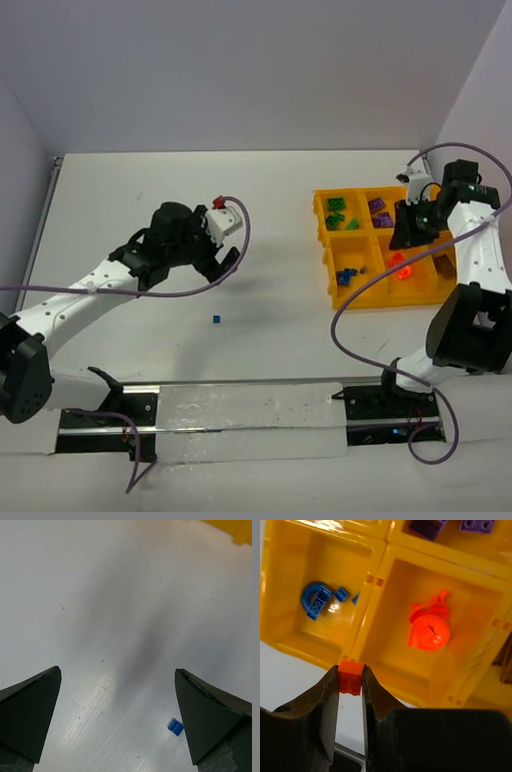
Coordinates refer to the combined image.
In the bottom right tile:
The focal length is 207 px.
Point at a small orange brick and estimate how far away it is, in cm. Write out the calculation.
Position in the image: (350, 677)
Edges: (347, 693), (352, 661)
Size in the image = sqrt((352 - 347)**2 + (693 - 661)**2) = 32 px
Real size ~ 2.2 cm
Depth = focal length * real size / size in the image = 207 * 2.2 / 32 = 14.2 cm
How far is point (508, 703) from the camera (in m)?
0.280
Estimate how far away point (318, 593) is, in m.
0.270
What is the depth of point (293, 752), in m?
0.052
